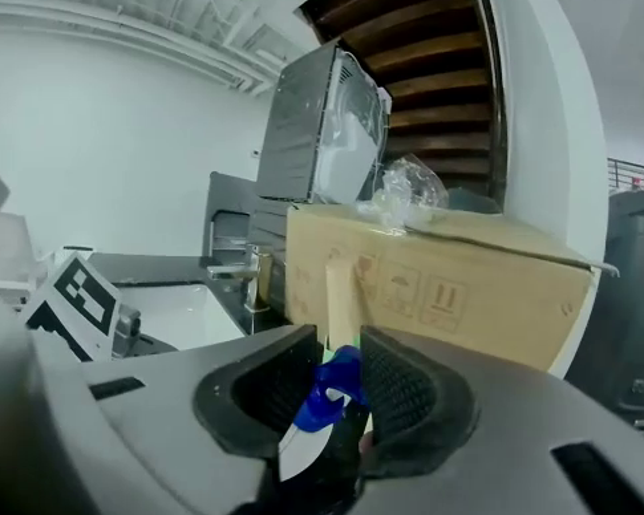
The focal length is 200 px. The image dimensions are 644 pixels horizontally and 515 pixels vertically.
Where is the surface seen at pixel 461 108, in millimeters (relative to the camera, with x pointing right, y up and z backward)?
(1145, 1206, -1159)

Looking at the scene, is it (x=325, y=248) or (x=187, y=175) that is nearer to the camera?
(x=325, y=248)

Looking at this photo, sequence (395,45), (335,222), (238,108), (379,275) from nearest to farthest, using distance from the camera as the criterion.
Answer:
1. (379,275)
2. (335,222)
3. (395,45)
4. (238,108)

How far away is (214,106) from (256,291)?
2.639m

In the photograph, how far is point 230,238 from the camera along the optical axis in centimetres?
234.4

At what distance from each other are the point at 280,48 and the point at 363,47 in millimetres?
1024

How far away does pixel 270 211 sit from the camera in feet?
3.308

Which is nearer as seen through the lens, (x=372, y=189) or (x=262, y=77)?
(x=372, y=189)

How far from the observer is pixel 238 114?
84.40 inches

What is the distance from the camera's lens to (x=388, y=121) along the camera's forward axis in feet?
3.486

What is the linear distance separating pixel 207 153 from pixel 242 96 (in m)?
0.935

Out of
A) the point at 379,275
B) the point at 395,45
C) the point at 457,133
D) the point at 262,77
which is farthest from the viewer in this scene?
the point at 262,77

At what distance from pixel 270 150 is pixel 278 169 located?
15.9 cm

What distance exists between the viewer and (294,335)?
10.3 centimetres

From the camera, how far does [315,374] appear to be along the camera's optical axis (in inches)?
4.34

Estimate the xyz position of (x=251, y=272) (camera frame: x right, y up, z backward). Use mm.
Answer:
(-165, -38, -468)

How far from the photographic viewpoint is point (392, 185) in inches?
16.40

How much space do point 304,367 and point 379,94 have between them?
1374mm

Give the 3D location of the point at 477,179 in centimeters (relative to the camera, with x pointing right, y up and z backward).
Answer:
(154.9, 73.9, -158.1)

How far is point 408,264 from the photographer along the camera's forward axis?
0.251 m

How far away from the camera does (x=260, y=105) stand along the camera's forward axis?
89.84 inches

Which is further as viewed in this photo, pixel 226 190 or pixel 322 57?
pixel 226 190

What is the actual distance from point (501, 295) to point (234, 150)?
2.823m
